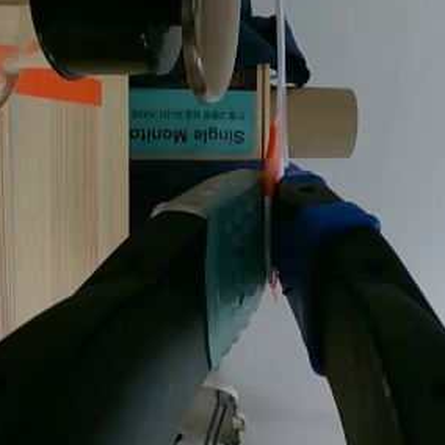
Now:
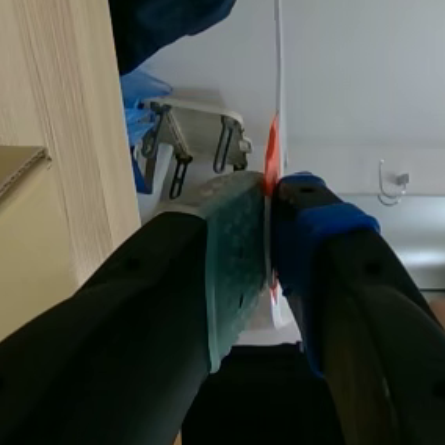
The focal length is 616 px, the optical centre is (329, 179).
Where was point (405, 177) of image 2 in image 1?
out of view
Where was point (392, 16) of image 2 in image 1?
hidden
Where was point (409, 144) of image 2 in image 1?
hidden
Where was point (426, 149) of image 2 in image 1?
hidden
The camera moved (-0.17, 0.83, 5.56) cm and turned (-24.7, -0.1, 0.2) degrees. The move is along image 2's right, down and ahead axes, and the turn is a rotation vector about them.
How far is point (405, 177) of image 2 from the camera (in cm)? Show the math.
In image 1: out of view, so can't triangulate
Estimated depth ~ 265.7 cm
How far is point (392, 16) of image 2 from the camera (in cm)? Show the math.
In image 1: hidden, so can't triangulate
Estimated depth ~ 165.1 cm
